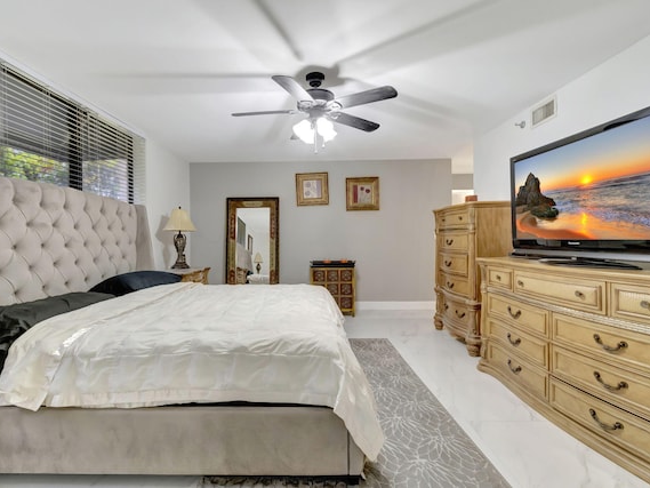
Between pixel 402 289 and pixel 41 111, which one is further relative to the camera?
pixel 402 289

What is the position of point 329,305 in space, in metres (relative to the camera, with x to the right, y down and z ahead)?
(0.03, 0.44, 2.22)

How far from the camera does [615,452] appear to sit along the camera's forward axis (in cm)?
159

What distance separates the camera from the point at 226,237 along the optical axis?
15.6 feet

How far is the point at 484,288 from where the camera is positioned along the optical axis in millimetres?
2692

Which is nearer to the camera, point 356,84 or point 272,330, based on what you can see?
point 272,330

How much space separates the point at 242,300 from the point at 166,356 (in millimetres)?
893

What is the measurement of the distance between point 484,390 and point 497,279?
841mm

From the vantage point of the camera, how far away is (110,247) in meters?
2.58

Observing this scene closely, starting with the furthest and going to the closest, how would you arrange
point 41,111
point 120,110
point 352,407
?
point 120,110
point 41,111
point 352,407

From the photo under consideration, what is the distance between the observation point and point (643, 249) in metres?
1.77

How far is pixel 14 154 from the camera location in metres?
1.92

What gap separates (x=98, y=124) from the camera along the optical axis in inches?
108

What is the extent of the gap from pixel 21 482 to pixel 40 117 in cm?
228

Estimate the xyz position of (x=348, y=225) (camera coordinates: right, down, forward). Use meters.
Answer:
(0.36, -0.29, 4.83)

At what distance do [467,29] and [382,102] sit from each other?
38.5 inches

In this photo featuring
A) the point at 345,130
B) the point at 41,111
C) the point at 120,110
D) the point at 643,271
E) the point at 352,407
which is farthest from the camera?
the point at 345,130

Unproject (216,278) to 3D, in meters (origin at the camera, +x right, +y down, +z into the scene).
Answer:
(-1.72, 0.54, 4.78)

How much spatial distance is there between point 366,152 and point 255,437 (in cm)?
382

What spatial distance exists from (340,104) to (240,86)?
32.7 inches

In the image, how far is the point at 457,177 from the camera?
6190 millimetres

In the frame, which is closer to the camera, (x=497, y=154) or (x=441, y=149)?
(x=497, y=154)

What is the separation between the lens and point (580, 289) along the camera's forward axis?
5.91 ft
